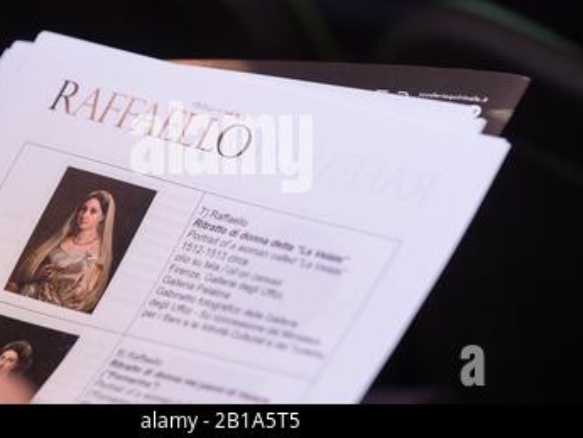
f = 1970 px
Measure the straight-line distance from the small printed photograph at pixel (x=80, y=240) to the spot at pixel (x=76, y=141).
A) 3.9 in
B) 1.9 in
B
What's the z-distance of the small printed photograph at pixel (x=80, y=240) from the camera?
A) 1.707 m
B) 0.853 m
B
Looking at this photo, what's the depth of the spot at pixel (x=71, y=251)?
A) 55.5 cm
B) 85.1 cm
B
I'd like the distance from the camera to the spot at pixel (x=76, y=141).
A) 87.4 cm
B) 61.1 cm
A
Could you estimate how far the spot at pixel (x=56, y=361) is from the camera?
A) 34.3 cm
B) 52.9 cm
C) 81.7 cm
C
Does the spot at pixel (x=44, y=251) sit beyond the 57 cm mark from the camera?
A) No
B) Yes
B
